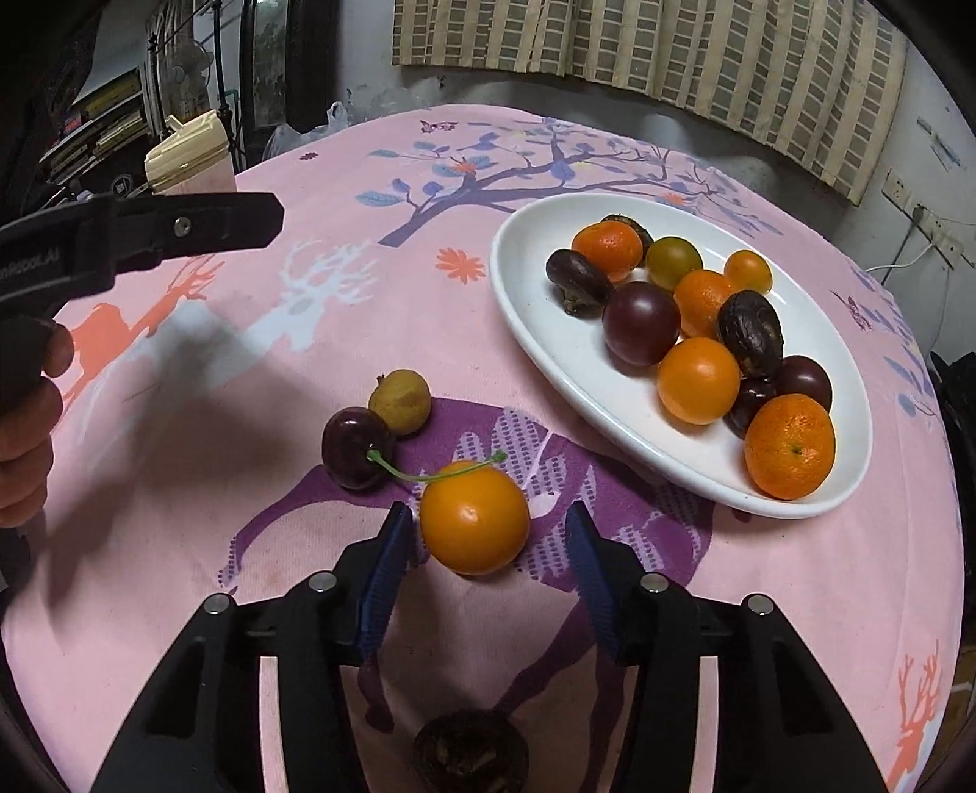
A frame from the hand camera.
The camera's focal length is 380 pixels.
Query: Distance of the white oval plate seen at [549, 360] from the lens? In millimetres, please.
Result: That's 132mm.
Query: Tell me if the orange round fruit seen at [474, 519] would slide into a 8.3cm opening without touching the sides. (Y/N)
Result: Y
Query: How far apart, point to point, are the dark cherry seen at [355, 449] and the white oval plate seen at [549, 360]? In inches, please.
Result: They're about 2.9in apart.
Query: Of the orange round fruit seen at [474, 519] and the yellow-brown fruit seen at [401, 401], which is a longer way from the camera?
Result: The yellow-brown fruit.
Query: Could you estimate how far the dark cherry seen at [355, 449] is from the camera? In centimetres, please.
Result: 12.2cm.
